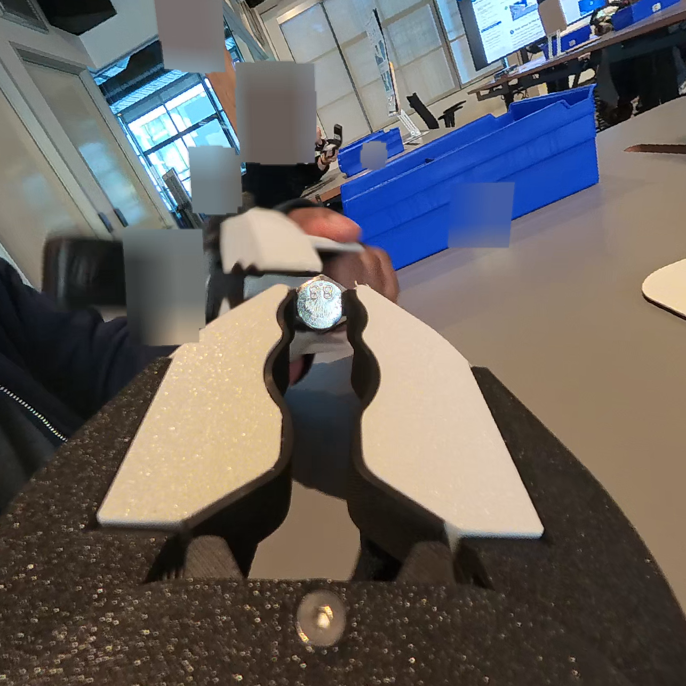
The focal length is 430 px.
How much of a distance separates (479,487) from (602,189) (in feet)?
1.68

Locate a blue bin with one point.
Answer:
[470,165]

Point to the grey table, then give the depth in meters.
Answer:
(581,414), 0.224 meters

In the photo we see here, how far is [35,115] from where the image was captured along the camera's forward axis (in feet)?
8.48

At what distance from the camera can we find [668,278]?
283 mm

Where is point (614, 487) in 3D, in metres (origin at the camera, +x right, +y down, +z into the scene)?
(0.108, 0.058, 0.186)

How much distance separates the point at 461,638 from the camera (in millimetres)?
52

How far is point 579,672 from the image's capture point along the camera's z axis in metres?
0.05

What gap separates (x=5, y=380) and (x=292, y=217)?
0.878ft

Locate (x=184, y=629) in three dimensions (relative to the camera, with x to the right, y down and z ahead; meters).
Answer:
(-0.018, 0.032, 0.050)

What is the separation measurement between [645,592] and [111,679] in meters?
0.07

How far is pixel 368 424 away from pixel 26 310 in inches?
16.75

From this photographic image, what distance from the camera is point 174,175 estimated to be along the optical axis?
1804 millimetres

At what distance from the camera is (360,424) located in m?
0.08

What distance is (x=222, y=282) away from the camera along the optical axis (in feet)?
0.77

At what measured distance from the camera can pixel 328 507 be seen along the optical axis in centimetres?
24.1
